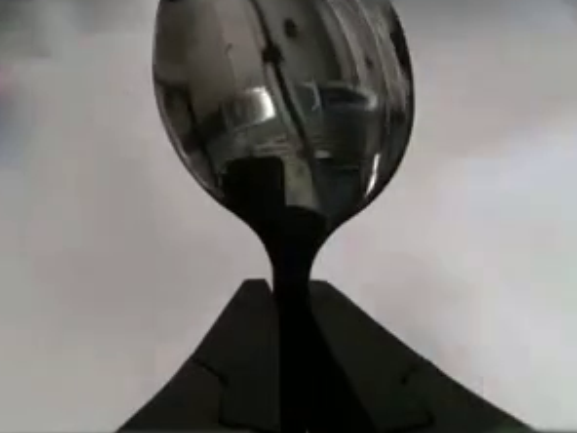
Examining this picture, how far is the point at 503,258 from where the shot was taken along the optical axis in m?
0.30

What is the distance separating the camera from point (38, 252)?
32.6cm

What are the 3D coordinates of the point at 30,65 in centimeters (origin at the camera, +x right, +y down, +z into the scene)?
(-16.9, -9.9, 39.9)

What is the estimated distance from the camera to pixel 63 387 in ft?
0.94

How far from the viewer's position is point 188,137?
0.347 feet

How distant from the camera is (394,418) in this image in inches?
2.54

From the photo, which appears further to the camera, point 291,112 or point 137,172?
point 137,172

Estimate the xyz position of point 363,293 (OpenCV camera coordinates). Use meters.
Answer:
(0.033, 0.034, 0.291)

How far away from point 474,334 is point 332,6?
20.3 cm

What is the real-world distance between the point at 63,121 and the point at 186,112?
0.30 metres

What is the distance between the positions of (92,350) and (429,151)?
8.24 inches

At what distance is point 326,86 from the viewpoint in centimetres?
10.4

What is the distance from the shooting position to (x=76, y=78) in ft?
1.29

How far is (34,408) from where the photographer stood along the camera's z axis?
0.28 metres

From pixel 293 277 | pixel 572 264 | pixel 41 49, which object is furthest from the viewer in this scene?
pixel 41 49

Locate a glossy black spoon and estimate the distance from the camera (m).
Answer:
[281, 61], 0.104 m

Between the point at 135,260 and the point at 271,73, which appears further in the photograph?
the point at 135,260

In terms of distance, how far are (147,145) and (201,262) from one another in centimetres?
8.5
